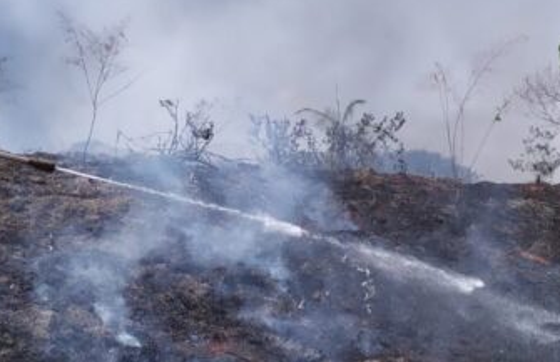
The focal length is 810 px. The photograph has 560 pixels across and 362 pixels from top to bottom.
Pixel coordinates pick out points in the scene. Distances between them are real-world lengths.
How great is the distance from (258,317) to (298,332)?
0.32 metres

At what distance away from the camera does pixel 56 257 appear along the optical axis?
20.7 ft

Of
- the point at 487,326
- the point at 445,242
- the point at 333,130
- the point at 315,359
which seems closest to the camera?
the point at 315,359

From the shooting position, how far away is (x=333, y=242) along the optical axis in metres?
7.61

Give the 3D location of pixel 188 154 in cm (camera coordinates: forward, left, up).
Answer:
(1002, 109, 32)

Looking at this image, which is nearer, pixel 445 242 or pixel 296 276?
pixel 296 276

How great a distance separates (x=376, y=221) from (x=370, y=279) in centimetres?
147

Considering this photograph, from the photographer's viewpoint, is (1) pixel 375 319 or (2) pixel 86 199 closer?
(1) pixel 375 319

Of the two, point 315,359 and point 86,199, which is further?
point 86,199

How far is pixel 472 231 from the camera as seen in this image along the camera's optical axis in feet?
27.5

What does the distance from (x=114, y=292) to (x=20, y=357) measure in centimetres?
118

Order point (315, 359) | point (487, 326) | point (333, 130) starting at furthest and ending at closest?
point (333, 130) > point (487, 326) > point (315, 359)

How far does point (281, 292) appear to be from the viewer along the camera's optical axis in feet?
21.0

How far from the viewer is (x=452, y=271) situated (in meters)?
7.57

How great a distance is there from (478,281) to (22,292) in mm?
3963

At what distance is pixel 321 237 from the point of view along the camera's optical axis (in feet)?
25.1

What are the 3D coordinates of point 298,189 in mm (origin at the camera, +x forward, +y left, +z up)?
(8677, -205, -89)

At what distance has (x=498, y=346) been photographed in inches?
240

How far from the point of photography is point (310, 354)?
5453 mm

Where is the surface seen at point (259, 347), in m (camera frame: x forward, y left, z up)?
(5.45, 0.12, -1.10)

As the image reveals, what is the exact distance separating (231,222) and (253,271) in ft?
3.28

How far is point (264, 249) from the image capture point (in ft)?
23.3

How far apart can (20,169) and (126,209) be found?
4.11ft
